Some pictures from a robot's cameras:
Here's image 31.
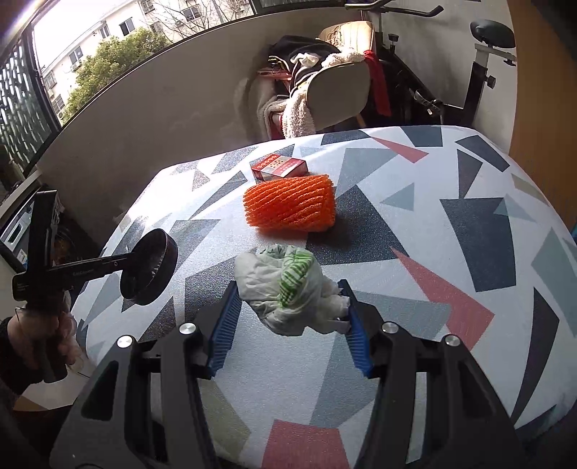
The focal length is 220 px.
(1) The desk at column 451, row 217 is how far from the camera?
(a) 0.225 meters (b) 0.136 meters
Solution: a
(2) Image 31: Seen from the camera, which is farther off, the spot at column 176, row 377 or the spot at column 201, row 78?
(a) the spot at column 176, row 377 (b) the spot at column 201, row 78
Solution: b
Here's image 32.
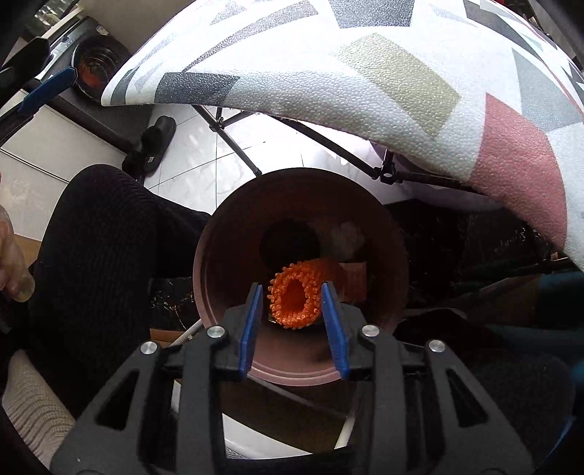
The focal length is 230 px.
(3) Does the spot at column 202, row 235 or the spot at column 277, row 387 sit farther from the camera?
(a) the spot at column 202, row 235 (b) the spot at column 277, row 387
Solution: b
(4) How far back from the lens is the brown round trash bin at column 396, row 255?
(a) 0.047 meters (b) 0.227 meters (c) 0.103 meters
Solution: b
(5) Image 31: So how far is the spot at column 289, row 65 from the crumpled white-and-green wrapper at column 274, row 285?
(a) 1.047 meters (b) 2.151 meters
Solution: a
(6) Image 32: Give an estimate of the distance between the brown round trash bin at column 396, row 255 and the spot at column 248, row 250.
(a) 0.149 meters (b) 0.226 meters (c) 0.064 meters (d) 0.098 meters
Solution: b
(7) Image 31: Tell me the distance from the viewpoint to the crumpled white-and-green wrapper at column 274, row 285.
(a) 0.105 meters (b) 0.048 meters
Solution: a
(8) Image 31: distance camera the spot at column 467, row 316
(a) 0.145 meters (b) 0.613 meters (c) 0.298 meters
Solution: a
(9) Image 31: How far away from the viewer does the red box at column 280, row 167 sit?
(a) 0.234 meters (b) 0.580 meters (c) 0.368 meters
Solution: c
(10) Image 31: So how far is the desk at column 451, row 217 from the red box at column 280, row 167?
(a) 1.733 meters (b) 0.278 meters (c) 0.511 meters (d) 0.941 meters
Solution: b
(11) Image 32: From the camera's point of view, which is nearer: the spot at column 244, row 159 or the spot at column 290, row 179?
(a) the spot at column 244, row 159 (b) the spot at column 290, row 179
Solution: b
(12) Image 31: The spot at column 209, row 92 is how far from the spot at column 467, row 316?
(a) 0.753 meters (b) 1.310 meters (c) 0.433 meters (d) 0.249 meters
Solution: b
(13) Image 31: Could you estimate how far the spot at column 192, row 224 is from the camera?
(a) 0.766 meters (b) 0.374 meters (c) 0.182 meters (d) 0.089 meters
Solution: b
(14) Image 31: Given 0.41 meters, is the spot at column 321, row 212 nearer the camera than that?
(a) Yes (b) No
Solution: a
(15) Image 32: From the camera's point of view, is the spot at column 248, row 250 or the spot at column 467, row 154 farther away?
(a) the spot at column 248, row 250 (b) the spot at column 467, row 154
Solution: a
